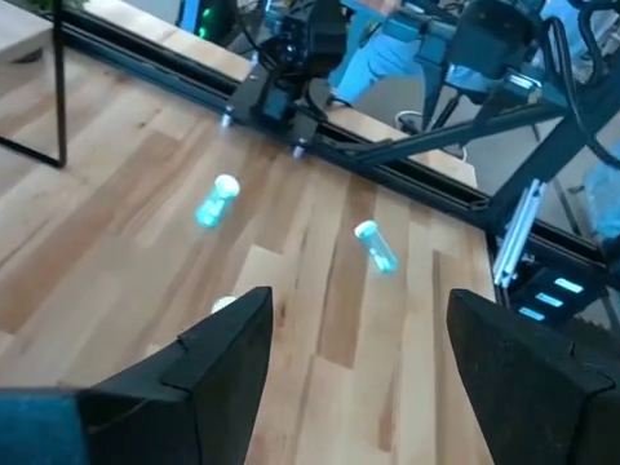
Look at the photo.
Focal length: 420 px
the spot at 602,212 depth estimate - 258.8 centimeters.
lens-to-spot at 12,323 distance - 31.9 centimeters.
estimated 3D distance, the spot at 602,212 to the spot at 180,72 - 287.1 centimeters.
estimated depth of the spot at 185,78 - 58.9 centimeters.
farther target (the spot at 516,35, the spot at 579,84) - The spot at 579,84.
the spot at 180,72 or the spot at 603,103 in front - The spot at 603,103.
